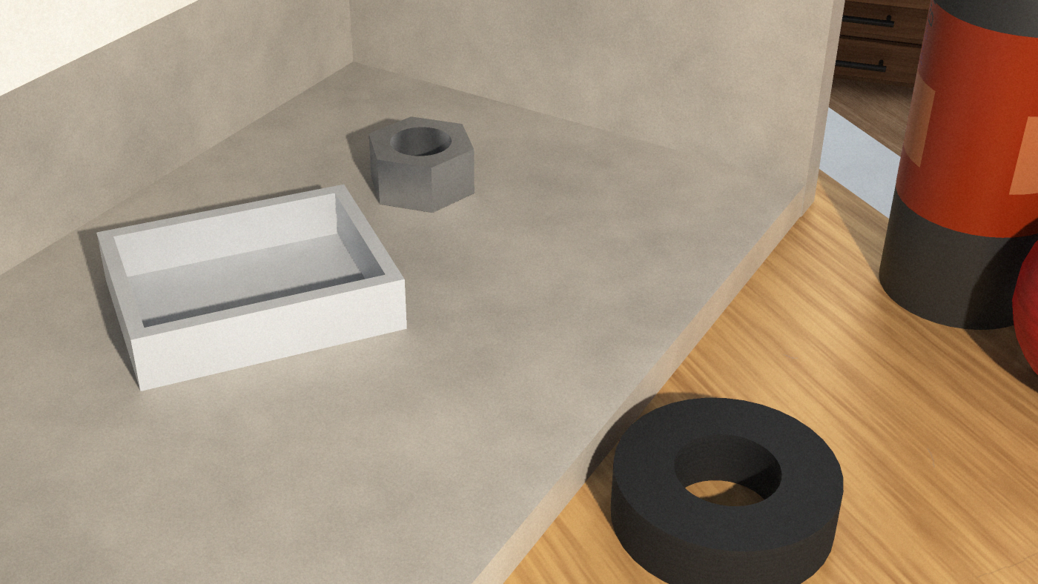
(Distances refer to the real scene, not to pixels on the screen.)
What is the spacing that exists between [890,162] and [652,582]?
0.29m

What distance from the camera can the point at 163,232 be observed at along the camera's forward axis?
19.05 inches

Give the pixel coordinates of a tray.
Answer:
[246, 273]

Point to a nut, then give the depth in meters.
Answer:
(422, 173), 0.523 meters

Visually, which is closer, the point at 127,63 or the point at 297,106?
the point at 127,63

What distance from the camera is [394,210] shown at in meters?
0.53

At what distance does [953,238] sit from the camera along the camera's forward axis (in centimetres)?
47.9

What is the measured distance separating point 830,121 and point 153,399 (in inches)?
13.98

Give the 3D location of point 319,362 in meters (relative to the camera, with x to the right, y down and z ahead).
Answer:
(-0.067, 0.024, 0.451)

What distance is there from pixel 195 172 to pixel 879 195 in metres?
0.29

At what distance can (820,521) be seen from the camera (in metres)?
0.39

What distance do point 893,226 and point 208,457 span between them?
0.26 m

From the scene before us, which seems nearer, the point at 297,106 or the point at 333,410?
the point at 333,410

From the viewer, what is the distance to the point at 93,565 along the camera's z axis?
14.73 inches

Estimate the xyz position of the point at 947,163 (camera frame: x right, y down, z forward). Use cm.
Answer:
(14.8, -4.5, 46.8)

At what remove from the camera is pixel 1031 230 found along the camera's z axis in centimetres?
47.4

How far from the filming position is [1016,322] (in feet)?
1.48

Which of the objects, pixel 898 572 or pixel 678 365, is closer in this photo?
pixel 898 572

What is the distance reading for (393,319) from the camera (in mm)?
463
